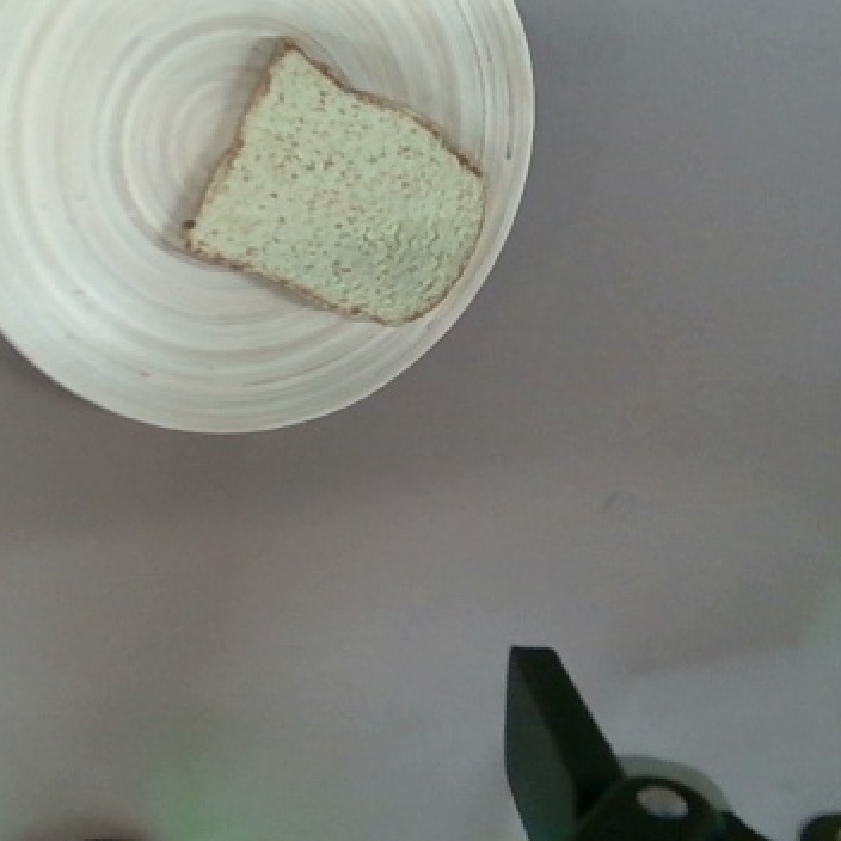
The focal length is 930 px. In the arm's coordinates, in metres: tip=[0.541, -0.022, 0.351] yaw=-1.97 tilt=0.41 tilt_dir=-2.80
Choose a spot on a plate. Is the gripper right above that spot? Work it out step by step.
Plate: at (96, 247)
Going straight down, the gripper lands at: (80, 235)
Gap right in the image ≈ 0.007 m
Gap up in the image ≈ -0.007 m
Image right, in the arm's axes = (cos(yaw), sin(yaw)) = (cos(-1.97), sin(-1.97)) = (-0.389, -0.921)
Image up, in the arm's axes = (-sin(yaw), cos(yaw)) = (0.921, -0.389)
Move = gap right * image right + gap up * image up = 0.007 * (-0.389, -0.921) + (-0.007) * (0.921, -0.389) = (-0.009, -0.004) m
Target = tip + move = (0.541, -0.022) + (-0.009, -0.004) = (0.532, -0.026) m
Distance to move = sqrt((-0.009)^2 + (-0.004)^2) = 0.010 m
Lined up (within 0.02 m)? 0.010 < 0.02, so yes
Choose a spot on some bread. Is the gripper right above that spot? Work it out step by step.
Bread: at (340, 211)
Going straight down, the gripper lands at: (80, 235)
Gap right in the image ≈ 0.132 m
Gap up in the image ≈ 0.006 m
Image right, in the arm's axes = (cos(yaw), sin(yaw)) = (cos(-1.97), sin(-1.97)) = (-0.389, -0.921)
Image up, in the arm's axes = (-sin(yaw), cos(yaw)) = (0.921, -0.389)
Move = gap right * image right + gap up * image up = 0.132 * (-0.389, -0.921) + 0.006 * (0.921, -0.389) = (-0.046, -0.124) m
Target = tip + move = (0.541, -0.022) + (-0.046, -0.124) = (0.495, -0.146) m
Distance to move = sqrt((-0.046)^2 + (-0.124)^2) = 0.132 m
Lined up (within 0.02 m)? 0.132 >= 0.02, so no
